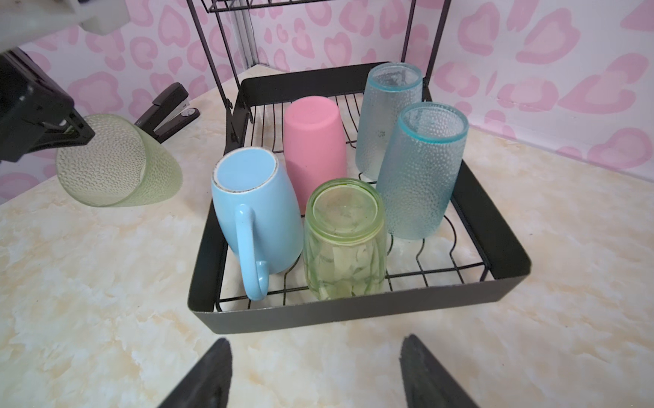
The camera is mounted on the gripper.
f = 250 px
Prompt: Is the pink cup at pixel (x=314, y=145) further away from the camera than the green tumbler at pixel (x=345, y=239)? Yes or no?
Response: Yes

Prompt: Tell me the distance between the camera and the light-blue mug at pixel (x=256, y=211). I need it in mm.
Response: Around 204 mm

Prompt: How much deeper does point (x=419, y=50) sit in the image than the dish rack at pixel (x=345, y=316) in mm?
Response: Around 240 mm

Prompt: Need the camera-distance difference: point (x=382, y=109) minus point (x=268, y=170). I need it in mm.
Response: Around 72 mm

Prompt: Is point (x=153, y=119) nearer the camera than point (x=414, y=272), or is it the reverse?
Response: Point (x=414, y=272)

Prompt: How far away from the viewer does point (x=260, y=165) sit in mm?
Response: Around 215 mm

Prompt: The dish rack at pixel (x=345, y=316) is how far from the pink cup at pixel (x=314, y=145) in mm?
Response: Around 158 mm

